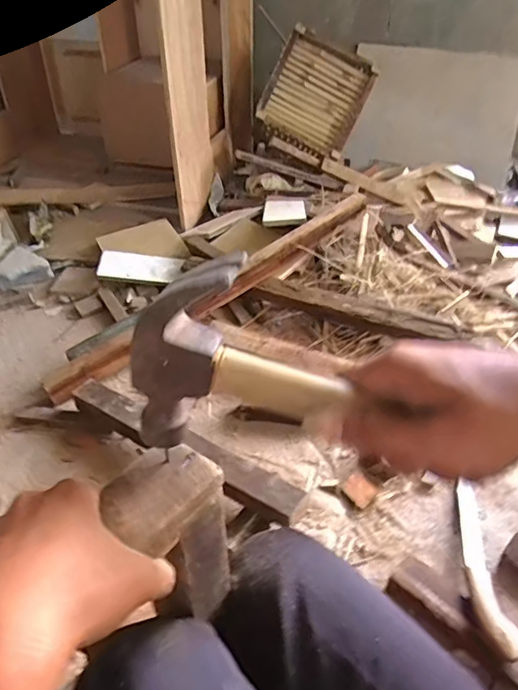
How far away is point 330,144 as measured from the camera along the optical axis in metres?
1.718

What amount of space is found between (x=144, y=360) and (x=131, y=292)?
116.0 cm

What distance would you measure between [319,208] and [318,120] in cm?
37.6

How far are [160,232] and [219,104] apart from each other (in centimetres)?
57.8

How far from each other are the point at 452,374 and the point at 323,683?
0.890 ft

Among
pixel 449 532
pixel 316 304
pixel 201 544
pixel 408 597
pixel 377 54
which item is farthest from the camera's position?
pixel 377 54

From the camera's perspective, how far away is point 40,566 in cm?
23.8

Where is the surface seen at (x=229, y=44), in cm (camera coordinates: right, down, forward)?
(-9.9, -100.1, 174.3)

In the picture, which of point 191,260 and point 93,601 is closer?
point 93,601

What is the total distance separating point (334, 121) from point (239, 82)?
1.288ft

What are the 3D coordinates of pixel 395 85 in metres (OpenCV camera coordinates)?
(0.494, -0.937, 1.891)

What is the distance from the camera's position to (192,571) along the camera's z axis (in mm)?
364

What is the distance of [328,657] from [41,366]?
1.002 m

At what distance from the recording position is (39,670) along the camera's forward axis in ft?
0.685

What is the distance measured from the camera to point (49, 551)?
245 mm

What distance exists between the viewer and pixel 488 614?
764 millimetres

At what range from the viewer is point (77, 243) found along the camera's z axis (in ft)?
5.004

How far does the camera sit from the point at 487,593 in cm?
78.7

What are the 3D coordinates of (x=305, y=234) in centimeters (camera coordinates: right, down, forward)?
(12.1, -28.8, 136.2)

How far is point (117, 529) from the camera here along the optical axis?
30.2cm

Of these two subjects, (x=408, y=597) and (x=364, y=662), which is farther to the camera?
(x=408, y=597)

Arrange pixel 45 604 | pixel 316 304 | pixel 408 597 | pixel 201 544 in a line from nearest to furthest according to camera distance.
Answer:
1. pixel 45 604
2. pixel 201 544
3. pixel 408 597
4. pixel 316 304

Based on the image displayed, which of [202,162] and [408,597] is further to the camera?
[202,162]
